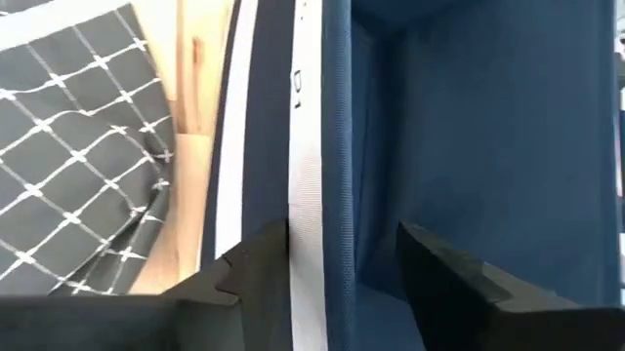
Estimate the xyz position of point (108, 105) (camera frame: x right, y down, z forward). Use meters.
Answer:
(-0.175, -0.061, 0.269)

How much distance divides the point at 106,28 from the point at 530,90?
0.36m

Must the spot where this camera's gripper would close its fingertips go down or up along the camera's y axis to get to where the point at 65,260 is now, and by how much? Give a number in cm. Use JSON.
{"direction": "down", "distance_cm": 4.6}

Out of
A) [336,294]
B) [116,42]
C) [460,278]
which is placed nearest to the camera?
[460,278]

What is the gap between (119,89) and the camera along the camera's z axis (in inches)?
10.80

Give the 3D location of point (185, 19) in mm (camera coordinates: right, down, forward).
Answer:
(-129, -158, 316)

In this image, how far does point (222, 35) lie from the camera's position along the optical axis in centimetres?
33.7

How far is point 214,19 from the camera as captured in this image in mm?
334

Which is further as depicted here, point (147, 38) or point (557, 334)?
point (147, 38)

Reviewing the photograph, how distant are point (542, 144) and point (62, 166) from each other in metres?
0.38

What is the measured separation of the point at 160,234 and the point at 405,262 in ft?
0.84

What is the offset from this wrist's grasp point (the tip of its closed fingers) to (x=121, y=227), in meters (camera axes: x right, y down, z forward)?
(-0.172, 0.025, 0.156)

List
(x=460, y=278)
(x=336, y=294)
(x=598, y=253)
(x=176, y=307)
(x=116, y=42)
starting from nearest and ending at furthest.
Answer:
1. (x=176, y=307)
2. (x=460, y=278)
3. (x=336, y=294)
4. (x=598, y=253)
5. (x=116, y=42)

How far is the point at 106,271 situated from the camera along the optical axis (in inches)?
10.00

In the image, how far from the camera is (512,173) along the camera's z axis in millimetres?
268

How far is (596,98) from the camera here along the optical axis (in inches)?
9.16

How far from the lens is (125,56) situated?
0.28m

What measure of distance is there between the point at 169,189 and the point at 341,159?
0.24 metres

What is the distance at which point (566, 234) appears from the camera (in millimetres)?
236

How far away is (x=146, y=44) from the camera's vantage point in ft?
0.95

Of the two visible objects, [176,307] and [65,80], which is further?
[65,80]

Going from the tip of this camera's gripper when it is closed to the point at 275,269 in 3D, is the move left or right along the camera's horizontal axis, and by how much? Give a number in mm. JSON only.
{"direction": "left", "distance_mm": 21}

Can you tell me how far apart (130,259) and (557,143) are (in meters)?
0.36

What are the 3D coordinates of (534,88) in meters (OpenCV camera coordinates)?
(0.185, -0.074, 0.262)

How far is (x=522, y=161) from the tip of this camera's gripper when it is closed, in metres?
0.23

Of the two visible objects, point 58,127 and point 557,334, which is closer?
point 557,334
